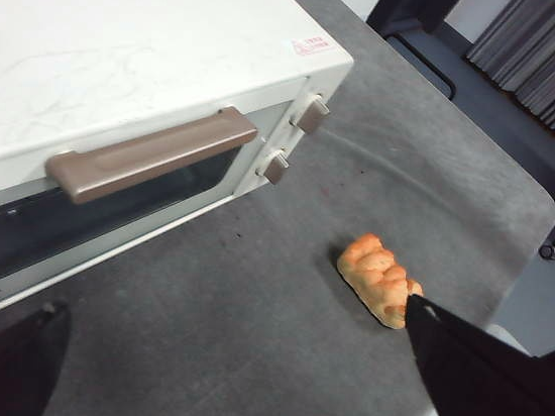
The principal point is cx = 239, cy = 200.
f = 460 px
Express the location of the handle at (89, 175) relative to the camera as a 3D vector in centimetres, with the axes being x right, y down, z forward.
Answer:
(-7.6, -1.3, 23.3)
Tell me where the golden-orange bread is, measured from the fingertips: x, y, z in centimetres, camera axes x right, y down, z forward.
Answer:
(13.8, 4.1, 37.4)
